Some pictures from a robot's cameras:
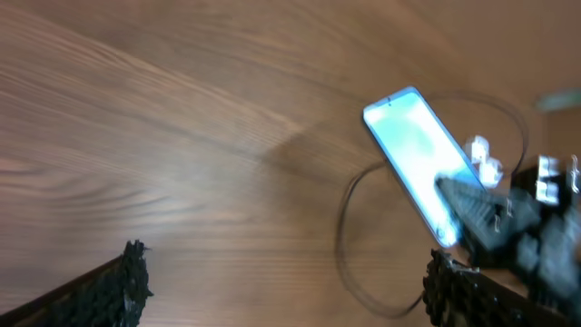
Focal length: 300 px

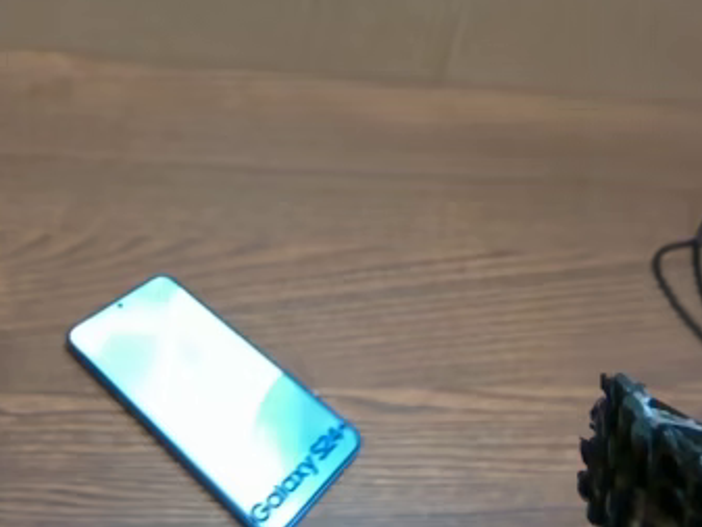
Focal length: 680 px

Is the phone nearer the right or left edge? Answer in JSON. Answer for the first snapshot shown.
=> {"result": "right"}
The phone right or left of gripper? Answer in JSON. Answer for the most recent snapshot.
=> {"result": "left"}
